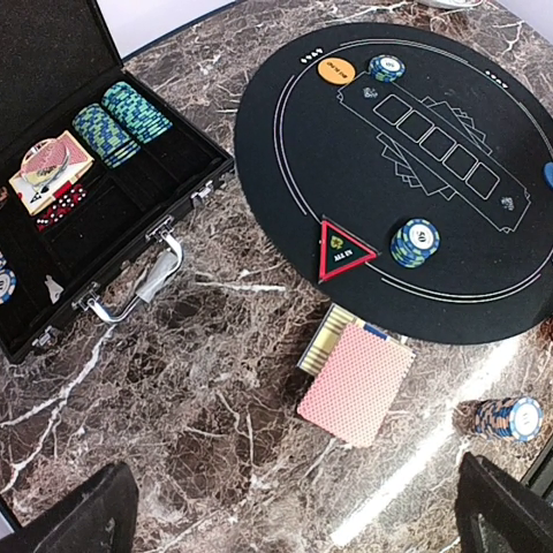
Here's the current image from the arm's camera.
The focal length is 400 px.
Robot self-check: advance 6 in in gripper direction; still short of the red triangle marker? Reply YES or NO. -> YES
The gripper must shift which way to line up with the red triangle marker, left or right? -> right
